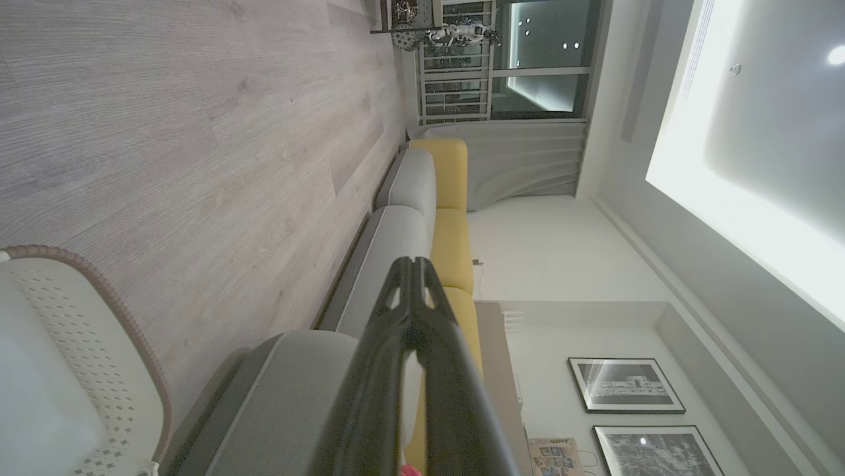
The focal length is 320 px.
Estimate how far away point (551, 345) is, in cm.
241.5
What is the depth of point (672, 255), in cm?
280.8
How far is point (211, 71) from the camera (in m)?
0.666
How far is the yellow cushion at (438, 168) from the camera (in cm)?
303.1
